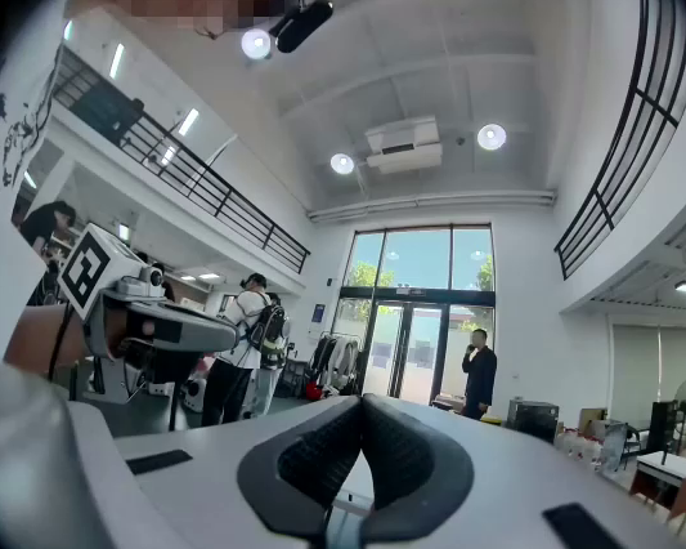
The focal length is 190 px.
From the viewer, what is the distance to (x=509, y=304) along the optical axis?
330.2cm

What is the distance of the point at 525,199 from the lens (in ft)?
11.89

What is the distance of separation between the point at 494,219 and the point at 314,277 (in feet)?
17.93

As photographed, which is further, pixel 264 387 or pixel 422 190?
pixel 422 190

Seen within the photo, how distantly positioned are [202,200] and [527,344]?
7.59m

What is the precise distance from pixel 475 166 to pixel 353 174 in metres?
3.62

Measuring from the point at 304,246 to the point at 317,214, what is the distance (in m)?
1.20

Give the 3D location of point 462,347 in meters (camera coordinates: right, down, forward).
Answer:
(2.635, 1.560, 3.623)

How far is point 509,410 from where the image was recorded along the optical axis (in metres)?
2.12

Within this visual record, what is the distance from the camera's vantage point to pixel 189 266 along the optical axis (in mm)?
5822

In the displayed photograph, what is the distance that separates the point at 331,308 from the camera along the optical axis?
546.5 centimetres

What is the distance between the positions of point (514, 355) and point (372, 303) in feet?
11.77

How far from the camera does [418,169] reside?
522.8 centimetres

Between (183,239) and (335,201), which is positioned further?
(335,201)

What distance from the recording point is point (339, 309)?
569.2 cm

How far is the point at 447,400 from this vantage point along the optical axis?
116.59 inches

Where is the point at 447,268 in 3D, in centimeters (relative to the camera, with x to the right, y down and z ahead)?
(268.1, -20.0, 463.6)

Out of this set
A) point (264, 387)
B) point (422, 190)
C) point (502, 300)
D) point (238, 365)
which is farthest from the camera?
point (422, 190)

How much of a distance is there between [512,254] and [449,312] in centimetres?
210.0

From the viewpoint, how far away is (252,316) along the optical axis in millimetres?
1864

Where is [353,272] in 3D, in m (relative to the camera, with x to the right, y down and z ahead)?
(0.316, -0.063, 6.033)

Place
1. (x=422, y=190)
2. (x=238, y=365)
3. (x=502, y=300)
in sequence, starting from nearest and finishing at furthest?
(x=238, y=365), (x=502, y=300), (x=422, y=190)

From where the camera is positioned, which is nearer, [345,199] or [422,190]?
[422,190]
